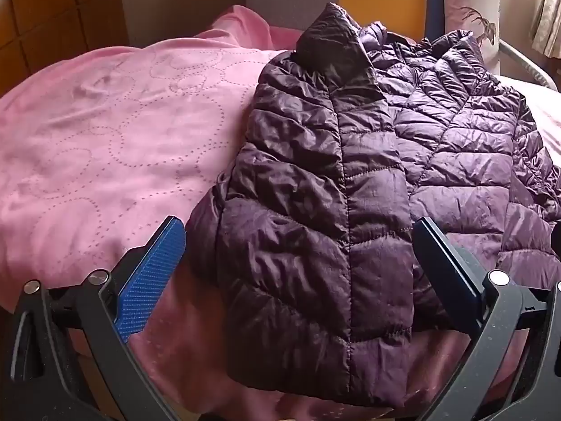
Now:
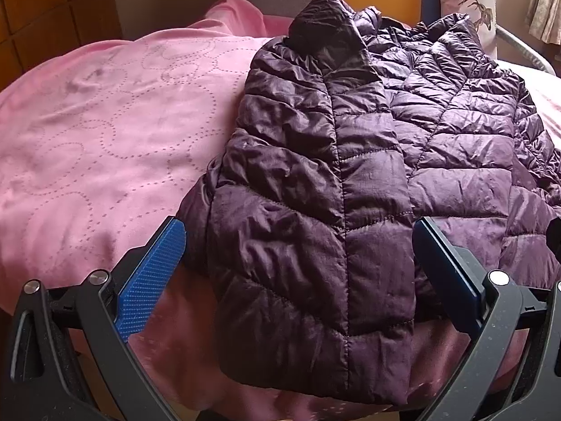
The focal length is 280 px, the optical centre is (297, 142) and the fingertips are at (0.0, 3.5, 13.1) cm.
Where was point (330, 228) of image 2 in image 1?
[335, 242]
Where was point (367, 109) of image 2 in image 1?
[371, 127]
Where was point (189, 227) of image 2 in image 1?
[198, 236]
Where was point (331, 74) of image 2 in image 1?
[337, 91]
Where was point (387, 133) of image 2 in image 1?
[390, 152]
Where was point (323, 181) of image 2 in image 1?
[329, 197]
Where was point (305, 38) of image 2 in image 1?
[312, 54]
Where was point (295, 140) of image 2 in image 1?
[302, 156]
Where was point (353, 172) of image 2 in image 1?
[358, 190]
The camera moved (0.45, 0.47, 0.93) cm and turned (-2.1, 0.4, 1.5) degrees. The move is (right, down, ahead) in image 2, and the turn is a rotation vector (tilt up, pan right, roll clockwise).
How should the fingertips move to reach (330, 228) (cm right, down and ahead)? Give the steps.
In image 1: (335, 242)
Lens distortion: small
Corrected for the turn = (335, 242) rotated by (2.1, -0.4, -1.5) degrees = (335, 230)
Shift in x = 335 − 330 = 5 px, too small to triangulate
Estimated depth ≈ 14.2 cm
Right of the camera = (x − centre x) × depth / focal length = (330 − 297) × 14.2 / 280 = 1.7 cm
Down from the camera = (y − centre y) × depth / focal length = (228 − 142) × 14.2 / 280 = 4.4 cm
Offset = (right, down, depth) − fingertips = (1.7, 4.4, 14.2) − (0.0, 3.5, 13.1) = (1.7, 0.9, 1.1) cm
Would closing now pinch that exact spot? maybe
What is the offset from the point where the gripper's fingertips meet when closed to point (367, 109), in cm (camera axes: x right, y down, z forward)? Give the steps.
In image 1: (371, 127)
Lens distortion: small
Corrected for the turn = (371, 127) rotated by (2.1, -0.4, -1.5) degrees = (369, 115)
Shift in y = 115 − 109 = 6 px, too small to triangulate
Estimated depth ≈ 22.7 cm
Right of the camera ≈ 5.8 cm
Down from the camera ≈ -2.8 cm
Offset = (right, down, depth) − fingertips = (5.8, -2.8, 22.7) − (0.0, 3.5, 13.1) = (5.8, -6.3, 9.6) cm
Would closing now pinch that exact spot? no
